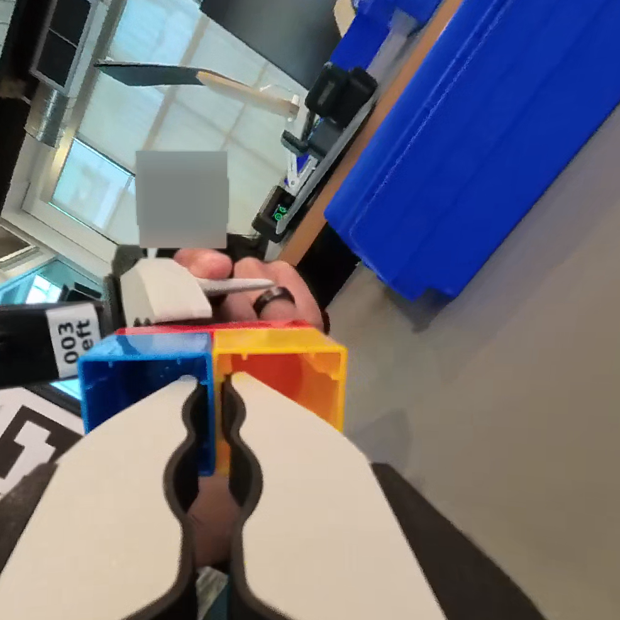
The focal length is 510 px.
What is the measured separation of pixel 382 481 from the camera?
0.295ft

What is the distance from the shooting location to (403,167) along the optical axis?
0.398 meters

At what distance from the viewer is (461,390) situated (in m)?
0.341

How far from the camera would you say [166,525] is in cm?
7.2

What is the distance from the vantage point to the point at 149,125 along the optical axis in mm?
5100

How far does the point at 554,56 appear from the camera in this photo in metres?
0.398
